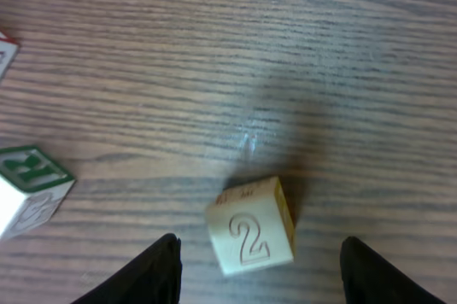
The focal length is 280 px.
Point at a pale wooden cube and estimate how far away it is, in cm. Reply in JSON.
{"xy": [35, 183], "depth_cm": 12.6}
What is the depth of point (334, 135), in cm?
13.0
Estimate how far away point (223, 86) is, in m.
0.133
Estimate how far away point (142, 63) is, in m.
0.135
